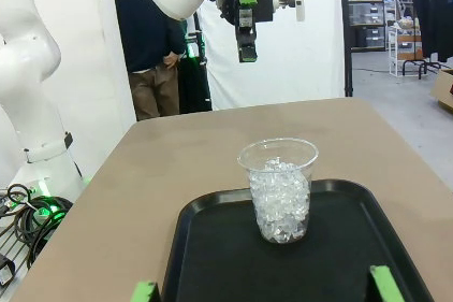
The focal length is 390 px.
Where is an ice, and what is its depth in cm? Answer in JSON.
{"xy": [279, 188], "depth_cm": 40.3}
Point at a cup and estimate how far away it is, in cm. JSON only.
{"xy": [279, 163], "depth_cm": 43.7}
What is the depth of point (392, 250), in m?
0.387
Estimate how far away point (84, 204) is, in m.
0.607
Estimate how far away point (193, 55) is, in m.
2.660
